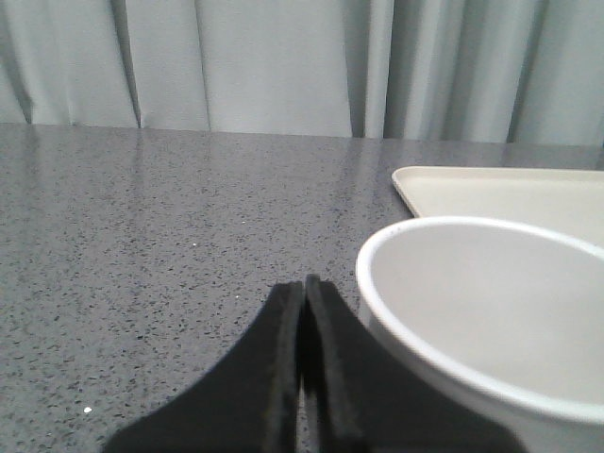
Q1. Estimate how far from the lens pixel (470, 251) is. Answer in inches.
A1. About 7.1 in.

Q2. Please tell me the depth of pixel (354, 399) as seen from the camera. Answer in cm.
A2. About 6.7 cm.

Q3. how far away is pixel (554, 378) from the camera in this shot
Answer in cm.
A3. About 17.1 cm.

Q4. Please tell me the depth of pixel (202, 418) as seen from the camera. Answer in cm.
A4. About 6.2 cm.

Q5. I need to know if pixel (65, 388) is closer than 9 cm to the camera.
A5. No.

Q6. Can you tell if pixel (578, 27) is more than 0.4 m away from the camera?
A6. Yes.

